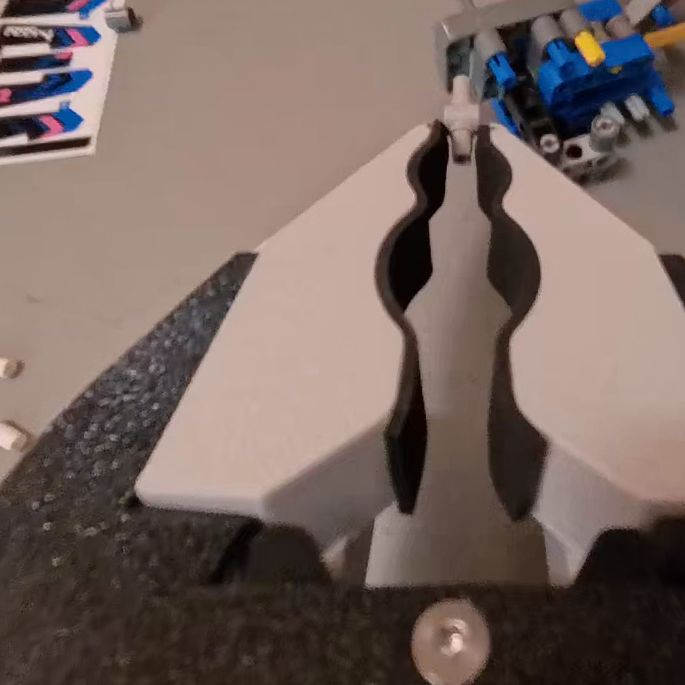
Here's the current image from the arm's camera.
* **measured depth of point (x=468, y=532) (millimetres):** 160
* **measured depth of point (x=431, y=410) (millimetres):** 170
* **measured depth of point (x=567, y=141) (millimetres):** 165
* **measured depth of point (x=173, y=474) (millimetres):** 75
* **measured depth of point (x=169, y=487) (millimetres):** 74
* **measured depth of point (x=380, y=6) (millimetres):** 210
